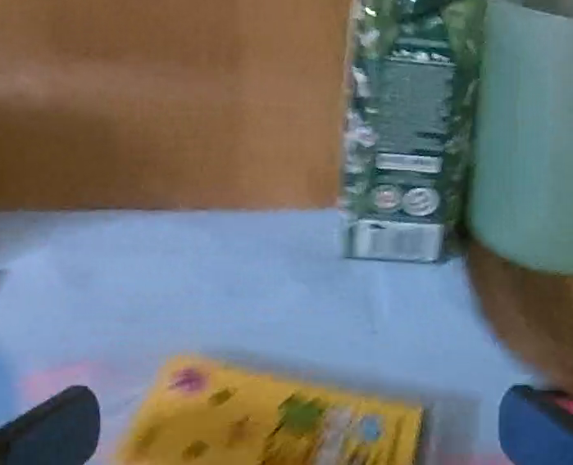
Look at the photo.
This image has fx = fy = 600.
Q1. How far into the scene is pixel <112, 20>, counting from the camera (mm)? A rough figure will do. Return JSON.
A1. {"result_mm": 274}

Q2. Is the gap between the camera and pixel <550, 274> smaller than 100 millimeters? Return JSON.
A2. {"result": false}

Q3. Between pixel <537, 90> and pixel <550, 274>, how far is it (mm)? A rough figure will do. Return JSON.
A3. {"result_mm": 68}

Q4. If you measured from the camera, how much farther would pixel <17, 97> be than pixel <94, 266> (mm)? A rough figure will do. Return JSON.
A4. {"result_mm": 75}

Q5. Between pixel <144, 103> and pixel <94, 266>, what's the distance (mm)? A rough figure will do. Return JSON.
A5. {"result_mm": 115}

